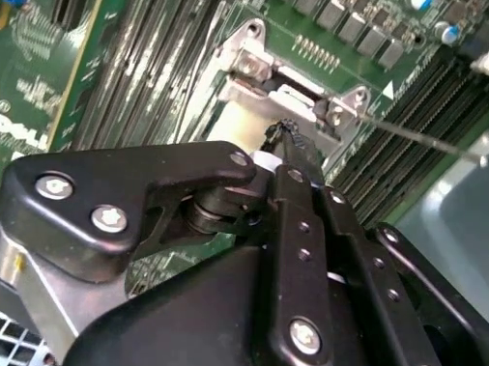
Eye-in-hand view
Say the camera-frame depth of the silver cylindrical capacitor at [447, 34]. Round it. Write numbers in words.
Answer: Fifteen centimetres
